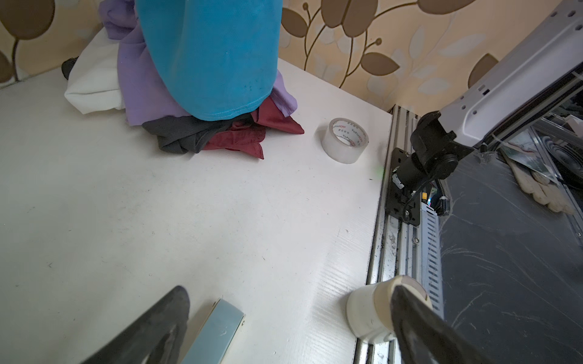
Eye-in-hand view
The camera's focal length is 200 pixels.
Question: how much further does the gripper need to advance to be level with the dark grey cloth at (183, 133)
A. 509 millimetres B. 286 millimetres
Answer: B. 286 millimetres

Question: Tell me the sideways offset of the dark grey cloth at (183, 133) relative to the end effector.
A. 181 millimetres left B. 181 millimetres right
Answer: A. 181 millimetres left

